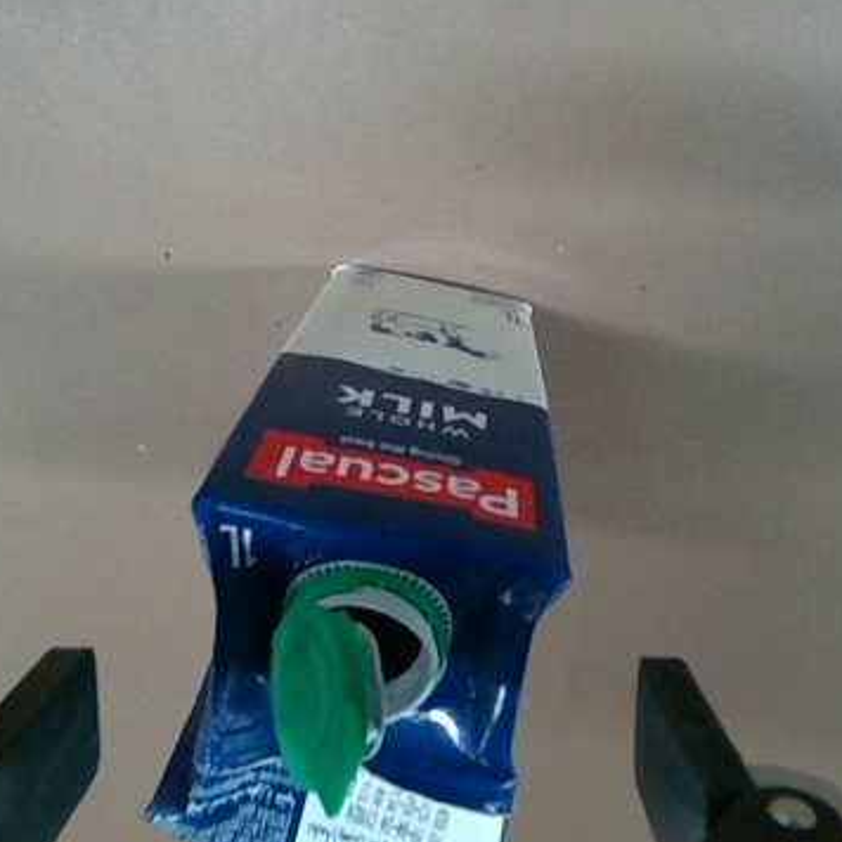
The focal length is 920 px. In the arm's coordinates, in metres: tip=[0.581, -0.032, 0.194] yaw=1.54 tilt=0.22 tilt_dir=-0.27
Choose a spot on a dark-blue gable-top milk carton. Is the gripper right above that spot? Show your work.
Dark-blue gable-top milk carton: at (379, 502)
Going straight down, the gripper lands at: (368, 706)
Error right in the picture: about 0.001 m
Error up in the picture: about 0.033 m
Picture right, in the arm's axes = (cos(yaw), sin(yaw)) = (cos(1.54), sin(1.54)) = (0.031, 1.000)
Picture up, in the arm's axes = (-sin(yaw), cos(yaw)) = (-1.000, 0.031)
Move = error right * picture right + error up * picture up = 0.001 * (0.031, 1.000) + 0.033 * (-1.000, 0.031) = (-0.033, 0.002) m
Target = tip + move = (0.581, -0.032) + (-0.033, 0.002) = (0.548, -0.030) m
Distance to move = sqrt((-0.033)^2 + 0.002^2) = 0.033 m
Lined up (within 0.02 m)? 0.033 >= 0.02, so no
